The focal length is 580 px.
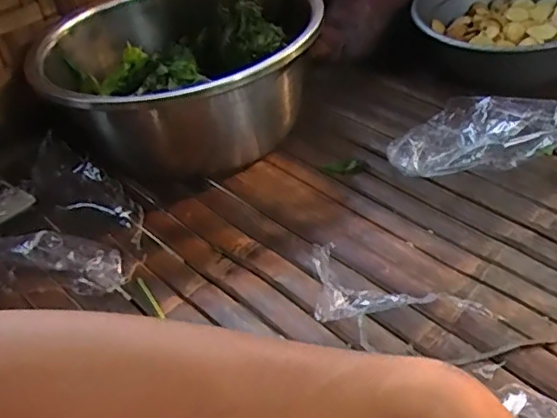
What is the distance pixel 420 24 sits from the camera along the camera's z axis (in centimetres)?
69.4

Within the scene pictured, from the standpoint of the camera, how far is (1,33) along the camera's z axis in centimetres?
70.8

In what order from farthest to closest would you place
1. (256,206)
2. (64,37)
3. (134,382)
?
(64,37), (256,206), (134,382)

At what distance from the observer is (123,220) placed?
1.958 ft

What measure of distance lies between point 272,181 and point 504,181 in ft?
0.782

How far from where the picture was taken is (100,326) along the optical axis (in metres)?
0.221

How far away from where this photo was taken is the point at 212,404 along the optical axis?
216 millimetres

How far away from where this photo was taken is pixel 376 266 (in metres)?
0.500

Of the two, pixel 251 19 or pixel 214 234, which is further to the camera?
pixel 251 19

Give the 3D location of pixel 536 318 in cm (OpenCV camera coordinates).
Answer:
(20.2, 8.6, 43.4)

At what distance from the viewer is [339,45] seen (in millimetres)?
754

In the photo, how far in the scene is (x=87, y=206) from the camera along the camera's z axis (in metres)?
0.615

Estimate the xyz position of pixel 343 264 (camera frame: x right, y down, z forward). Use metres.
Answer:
(0.058, 0.049, 0.504)

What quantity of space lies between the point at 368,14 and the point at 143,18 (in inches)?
10.90

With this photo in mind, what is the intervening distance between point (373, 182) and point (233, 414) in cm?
40.9

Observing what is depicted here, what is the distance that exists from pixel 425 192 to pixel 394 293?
0.475 ft

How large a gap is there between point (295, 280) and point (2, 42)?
0.465 metres

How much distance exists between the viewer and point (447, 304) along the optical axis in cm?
44.7

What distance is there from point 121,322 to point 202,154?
412mm

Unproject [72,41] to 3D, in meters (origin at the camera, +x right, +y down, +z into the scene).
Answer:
(-0.236, -0.193, 0.705)

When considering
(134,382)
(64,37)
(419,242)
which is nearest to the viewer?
(134,382)

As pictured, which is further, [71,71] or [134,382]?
[71,71]

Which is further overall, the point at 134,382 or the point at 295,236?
the point at 295,236
